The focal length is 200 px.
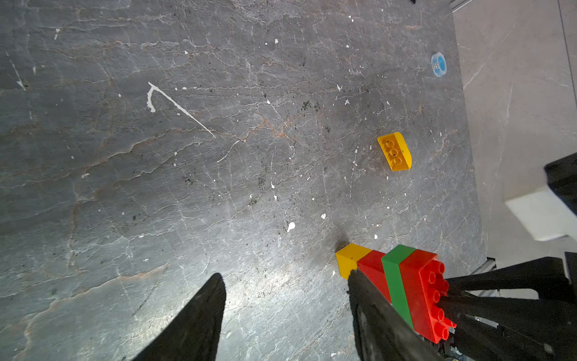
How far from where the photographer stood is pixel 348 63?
0.323 m

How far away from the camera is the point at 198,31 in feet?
0.674

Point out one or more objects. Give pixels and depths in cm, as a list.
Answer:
- rounded yellow brick [395, 152]: 34.0 cm

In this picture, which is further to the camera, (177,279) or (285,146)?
(285,146)

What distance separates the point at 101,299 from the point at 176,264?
0.051 meters

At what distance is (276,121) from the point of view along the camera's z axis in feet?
0.797

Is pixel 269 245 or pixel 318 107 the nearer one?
pixel 269 245

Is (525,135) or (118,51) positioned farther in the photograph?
(525,135)

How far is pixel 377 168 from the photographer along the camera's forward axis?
1.108ft

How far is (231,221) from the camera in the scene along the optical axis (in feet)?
0.671

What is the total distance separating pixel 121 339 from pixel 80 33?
0.223 m

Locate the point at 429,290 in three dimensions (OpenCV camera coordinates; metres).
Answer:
(0.125, 0.098, 0.178)

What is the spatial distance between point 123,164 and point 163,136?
0.037 m

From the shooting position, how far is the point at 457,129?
53.0 cm

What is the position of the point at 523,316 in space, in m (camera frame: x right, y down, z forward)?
(0.148, 0.085, 0.126)

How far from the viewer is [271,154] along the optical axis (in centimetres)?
23.6

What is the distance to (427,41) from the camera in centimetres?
48.7

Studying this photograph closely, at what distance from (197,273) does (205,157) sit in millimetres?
102
